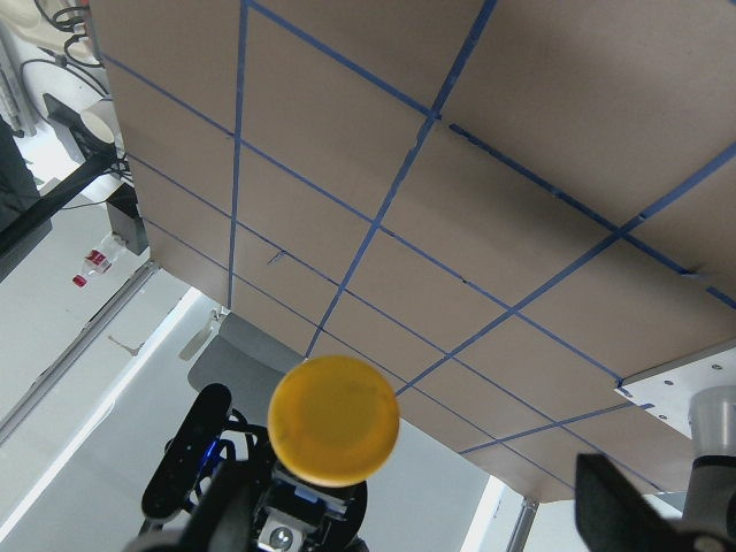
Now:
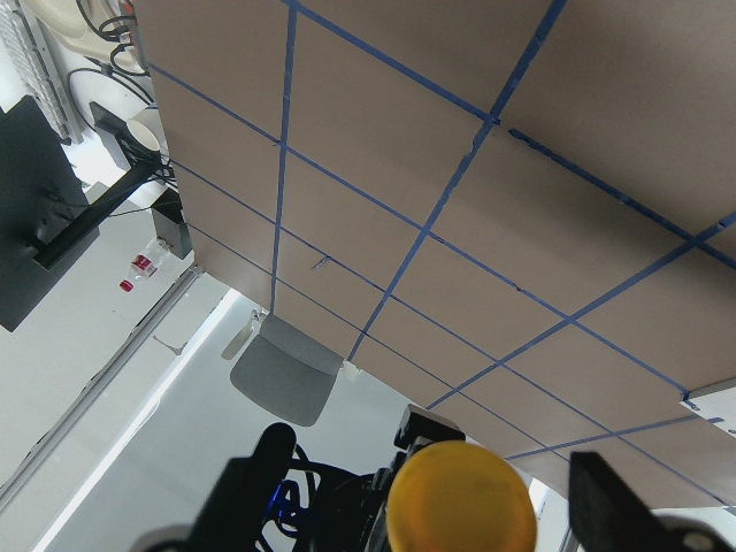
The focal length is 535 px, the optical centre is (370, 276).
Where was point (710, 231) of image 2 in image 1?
[632, 223]
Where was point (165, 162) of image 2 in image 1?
[120, 156]
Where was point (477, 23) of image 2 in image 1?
[417, 22]
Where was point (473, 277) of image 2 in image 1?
[421, 270]
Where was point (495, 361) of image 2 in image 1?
[445, 354]
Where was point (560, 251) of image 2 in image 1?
[501, 243]
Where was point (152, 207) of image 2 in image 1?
[107, 201]
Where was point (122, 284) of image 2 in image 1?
[75, 279]
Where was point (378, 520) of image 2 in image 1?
hidden
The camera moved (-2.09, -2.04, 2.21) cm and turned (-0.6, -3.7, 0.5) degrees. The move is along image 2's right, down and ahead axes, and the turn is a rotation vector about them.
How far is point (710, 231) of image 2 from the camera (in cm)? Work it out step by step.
Same point in image 1: (632, 223)
Lens distortion: small
Corrected for the turn = (632, 223) rotated by (0.6, 3.7, -0.5) degrees = (676, 213)
Disparity in x = 676 − 710 = -34 px
Pixels from centre = 676 − 370 = 306 px
Depth = (focal length × move right − pixels from centre × move ahead) / disparity = (535 × (-2.09) − 306 × 2.21) / (-34) = (-1118.15 − 676.26) / (-34) = -1794.41 / (-34) = 52.8 cm
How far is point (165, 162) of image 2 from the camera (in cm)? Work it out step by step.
Same point in image 1: (120, 156)
Lens distortion: small
Corrected for the turn = (120, 156) rotated by (0.6, 3.7, -0.5) degrees = (159, 155)
Disparity in y = 155 − 162 = -7 px, too small to triangulate
Estimated depth ≈ 116.6 cm
